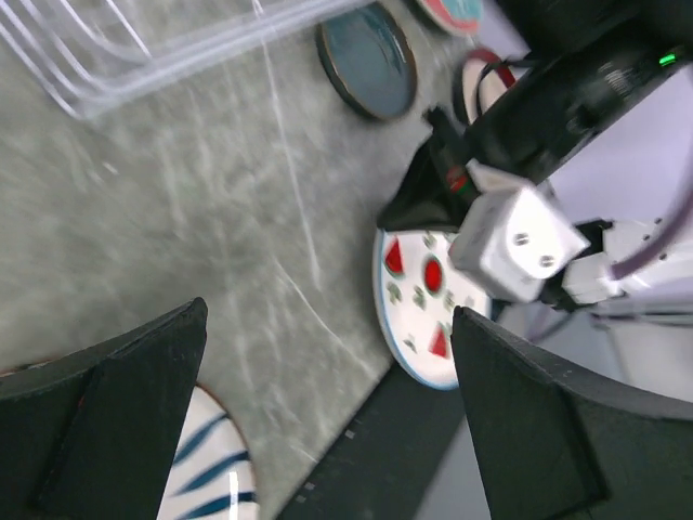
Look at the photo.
* **forward gap from the fingertips along the approach axis to the dark teal plate near (366, 56):** 36.2 cm
* **remaining stroke from the fingertips to the watermelon-print plate near (417, 286):** 16.3 cm
* **required lateral move for the watermelon-print plate near (417, 286):** right
